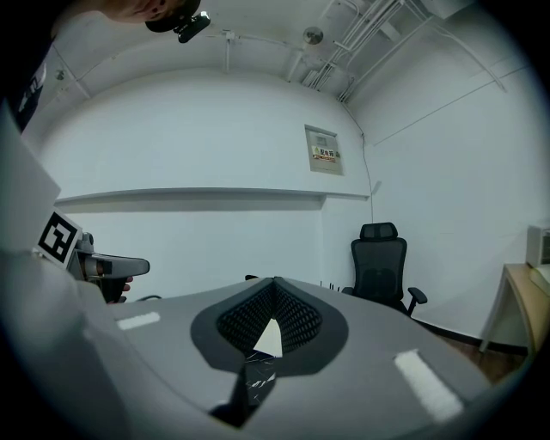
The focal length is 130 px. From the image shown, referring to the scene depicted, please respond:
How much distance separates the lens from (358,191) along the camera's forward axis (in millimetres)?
1286

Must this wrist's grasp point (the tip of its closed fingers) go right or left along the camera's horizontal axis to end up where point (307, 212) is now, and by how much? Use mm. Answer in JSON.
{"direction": "right", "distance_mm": 312}

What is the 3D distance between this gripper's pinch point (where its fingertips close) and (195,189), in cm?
98.8

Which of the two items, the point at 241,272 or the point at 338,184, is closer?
the point at 241,272

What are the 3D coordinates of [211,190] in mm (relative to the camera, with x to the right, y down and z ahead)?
(-490, -203, 926)

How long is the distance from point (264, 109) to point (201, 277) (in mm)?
1598

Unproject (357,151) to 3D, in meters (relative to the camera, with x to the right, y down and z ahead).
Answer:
(1.010, -0.810, 1.361)

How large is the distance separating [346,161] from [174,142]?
65.78 inches

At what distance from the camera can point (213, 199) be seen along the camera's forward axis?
3.244ft

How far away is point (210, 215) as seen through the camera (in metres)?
0.970

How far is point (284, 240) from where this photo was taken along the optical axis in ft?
3.740

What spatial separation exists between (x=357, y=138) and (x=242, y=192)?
1.642 meters

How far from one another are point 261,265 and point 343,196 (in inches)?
41.91

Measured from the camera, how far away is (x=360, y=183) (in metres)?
1.309

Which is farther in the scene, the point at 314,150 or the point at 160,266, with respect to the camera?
the point at 314,150

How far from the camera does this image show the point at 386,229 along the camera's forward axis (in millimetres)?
985

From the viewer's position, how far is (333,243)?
3.875 ft

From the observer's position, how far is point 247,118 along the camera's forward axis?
0.984 metres

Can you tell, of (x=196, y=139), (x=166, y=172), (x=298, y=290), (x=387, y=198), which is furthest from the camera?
(x=387, y=198)

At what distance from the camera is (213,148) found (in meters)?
0.878

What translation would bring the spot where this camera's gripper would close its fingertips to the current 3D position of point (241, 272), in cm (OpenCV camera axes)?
(-27.2, 40.9, 89.4)

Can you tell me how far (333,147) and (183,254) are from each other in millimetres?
1797

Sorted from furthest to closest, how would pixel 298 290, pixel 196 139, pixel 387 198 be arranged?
pixel 387 198
pixel 196 139
pixel 298 290

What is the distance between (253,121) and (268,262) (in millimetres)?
1252

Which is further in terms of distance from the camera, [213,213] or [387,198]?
[387,198]

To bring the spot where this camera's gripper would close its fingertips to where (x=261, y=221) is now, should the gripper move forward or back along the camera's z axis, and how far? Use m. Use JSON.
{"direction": "forward", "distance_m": 0.988}

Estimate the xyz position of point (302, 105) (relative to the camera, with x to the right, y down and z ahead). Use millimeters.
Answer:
(309, -1271, 1194)
